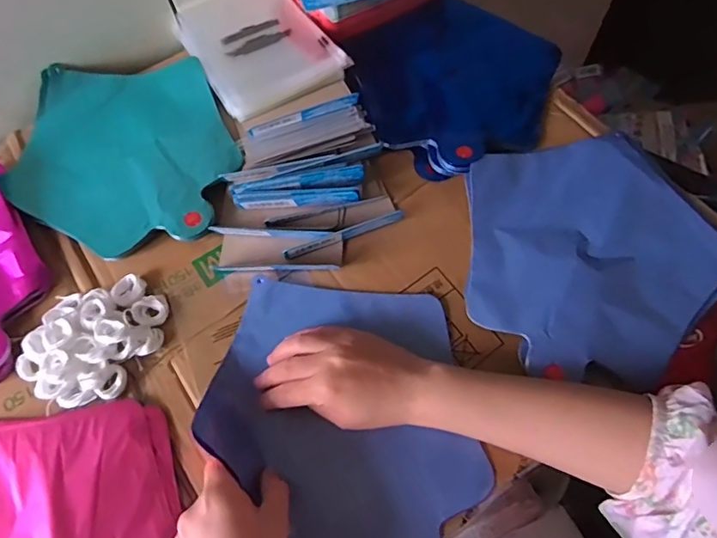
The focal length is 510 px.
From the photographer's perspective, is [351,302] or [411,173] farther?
[411,173]

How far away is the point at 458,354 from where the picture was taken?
44.5 cm

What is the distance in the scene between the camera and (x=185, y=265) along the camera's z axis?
0.48 meters

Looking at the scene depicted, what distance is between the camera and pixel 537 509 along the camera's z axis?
1.811ft

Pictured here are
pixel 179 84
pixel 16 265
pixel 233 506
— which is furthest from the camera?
pixel 179 84

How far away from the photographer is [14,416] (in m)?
0.42

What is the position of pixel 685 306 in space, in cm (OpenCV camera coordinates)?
(28.5, 3.2, 44.4)

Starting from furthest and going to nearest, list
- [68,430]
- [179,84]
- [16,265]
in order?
[179,84] > [16,265] > [68,430]

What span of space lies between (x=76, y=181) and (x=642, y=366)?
55.7 centimetres

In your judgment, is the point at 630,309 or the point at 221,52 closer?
the point at 630,309

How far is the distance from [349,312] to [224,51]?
0.33 metres

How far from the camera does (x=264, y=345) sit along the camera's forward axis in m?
0.45

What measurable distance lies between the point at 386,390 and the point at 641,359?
221mm

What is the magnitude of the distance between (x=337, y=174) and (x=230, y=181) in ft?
0.35

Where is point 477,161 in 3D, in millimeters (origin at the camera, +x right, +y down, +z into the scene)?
(115, -104, 489)

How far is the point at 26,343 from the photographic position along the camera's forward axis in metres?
0.44

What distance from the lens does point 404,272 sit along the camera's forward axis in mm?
475

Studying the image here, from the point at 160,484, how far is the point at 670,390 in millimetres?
391

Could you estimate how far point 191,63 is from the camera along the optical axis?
0.57m

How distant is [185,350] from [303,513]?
0.546ft

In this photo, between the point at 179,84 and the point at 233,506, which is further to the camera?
the point at 179,84

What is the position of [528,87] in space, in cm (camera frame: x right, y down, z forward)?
(19.0, -20.3, 56.3)

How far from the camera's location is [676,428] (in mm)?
343
